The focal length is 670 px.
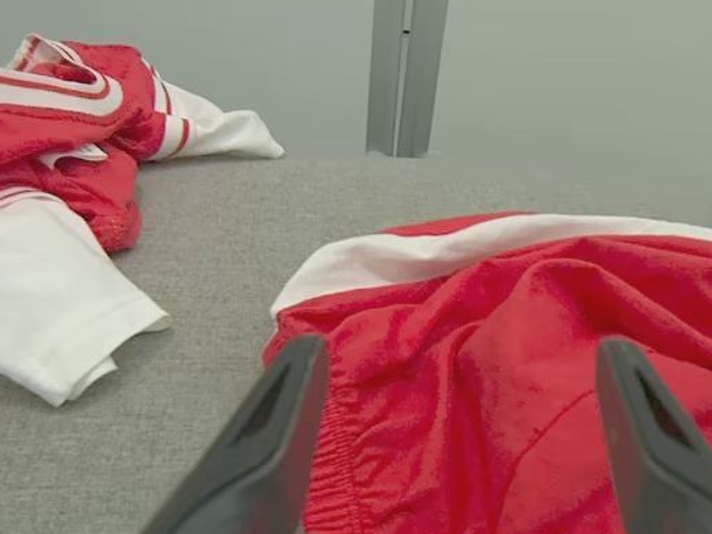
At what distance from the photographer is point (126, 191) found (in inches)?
13.18

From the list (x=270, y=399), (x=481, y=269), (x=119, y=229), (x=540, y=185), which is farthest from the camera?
(x=540, y=185)

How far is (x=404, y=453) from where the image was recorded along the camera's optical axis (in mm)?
216

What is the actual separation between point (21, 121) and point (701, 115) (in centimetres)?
77.5

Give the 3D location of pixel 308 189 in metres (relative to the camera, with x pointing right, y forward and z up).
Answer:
(-0.026, 0.398, 0.044)

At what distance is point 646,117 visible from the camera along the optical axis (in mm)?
810

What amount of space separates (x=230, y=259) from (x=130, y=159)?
3.66 inches

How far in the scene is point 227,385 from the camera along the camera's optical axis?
24.9 cm

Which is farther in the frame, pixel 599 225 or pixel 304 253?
pixel 304 253

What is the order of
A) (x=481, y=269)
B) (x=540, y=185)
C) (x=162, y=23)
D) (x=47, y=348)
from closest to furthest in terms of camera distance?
(x=47, y=348), (x=481, y=269), (x=540, y=185), (x=162, y=23)

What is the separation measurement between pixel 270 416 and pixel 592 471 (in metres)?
0.123

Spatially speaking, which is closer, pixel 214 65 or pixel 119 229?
pixel 119 229

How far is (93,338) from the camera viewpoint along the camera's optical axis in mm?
242

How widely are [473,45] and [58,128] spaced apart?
1.745 ft

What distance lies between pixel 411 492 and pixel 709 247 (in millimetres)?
161

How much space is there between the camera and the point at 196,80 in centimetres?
75.1

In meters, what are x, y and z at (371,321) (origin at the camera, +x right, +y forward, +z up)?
(0.006, 0.238, -0.019)

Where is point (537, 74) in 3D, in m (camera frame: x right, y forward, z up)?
(0.211, 0.773, 0.223)

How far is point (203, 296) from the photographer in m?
0.294

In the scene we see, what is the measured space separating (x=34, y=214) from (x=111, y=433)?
0.108 m

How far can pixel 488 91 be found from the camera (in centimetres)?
78.0

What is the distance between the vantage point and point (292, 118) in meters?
0.780
